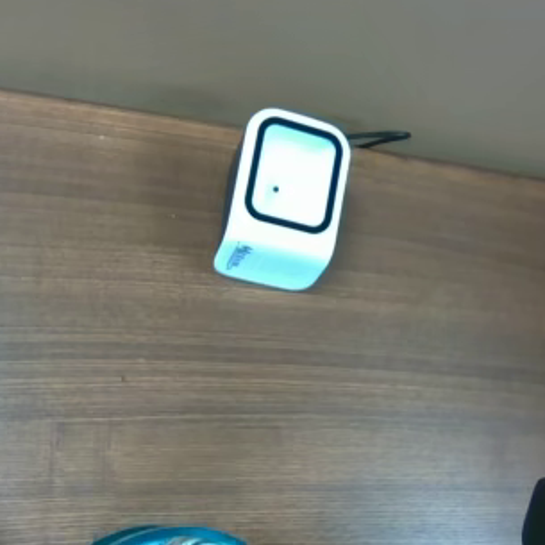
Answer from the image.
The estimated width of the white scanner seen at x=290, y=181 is 3.5 inches.
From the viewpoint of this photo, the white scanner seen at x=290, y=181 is 18.0 inches away.
